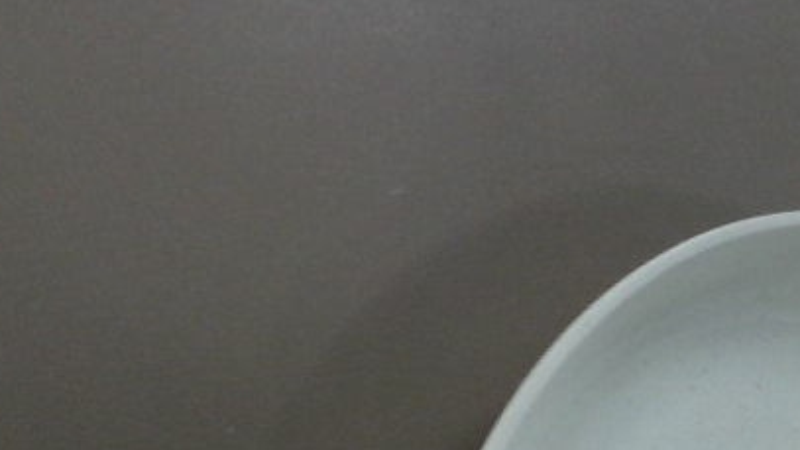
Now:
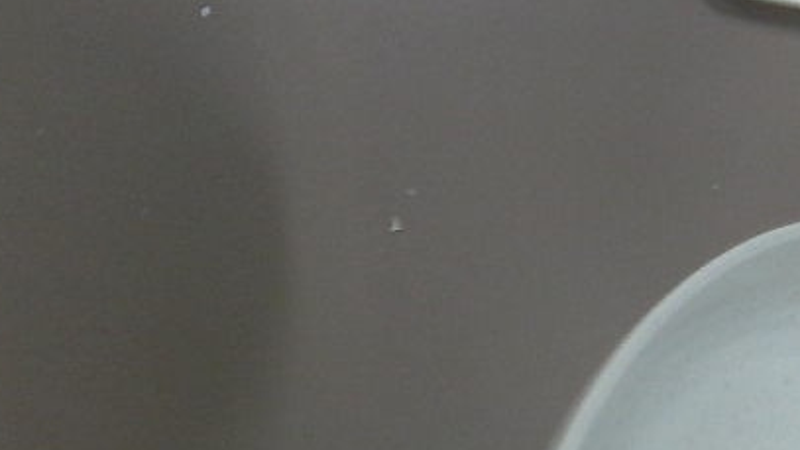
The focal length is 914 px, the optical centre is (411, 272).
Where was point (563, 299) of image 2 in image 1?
out of view
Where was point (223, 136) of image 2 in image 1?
out of view
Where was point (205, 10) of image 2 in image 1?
out of view
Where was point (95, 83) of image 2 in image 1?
out of view
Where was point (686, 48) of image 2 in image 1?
out of view
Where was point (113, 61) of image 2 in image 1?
out of view
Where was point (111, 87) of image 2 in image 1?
out of view
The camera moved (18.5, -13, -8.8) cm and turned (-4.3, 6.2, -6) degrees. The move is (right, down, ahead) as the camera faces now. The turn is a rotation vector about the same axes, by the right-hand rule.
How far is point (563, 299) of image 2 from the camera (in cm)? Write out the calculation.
Match in image 1: out of view, so can't triangulate
Depth by eye: about 41.2 cm
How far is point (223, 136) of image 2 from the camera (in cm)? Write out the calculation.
Match in image 1: out of view, so can't triangulate
Depth by eye: about 34.2 cm
